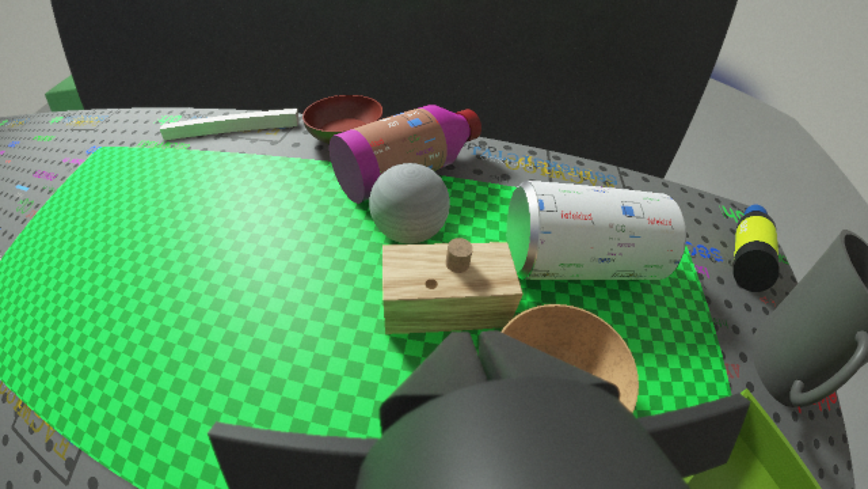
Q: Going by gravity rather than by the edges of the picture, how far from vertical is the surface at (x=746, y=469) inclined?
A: 90°
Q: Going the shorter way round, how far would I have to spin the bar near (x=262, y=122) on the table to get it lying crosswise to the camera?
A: 6°
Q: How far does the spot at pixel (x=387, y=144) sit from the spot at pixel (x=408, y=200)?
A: 2.5 inches
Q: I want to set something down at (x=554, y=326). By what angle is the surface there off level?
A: 68°
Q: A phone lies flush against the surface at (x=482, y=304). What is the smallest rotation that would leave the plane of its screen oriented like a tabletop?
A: 90°
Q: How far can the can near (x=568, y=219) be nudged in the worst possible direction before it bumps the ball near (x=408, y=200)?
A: 1.7 inches
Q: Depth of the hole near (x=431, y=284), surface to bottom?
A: 0.2 inches
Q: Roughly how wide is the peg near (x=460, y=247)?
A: 0.6 inches
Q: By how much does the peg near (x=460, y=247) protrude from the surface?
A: 0.6 inches
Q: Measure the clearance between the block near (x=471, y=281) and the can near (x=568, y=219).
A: 0.3 inches
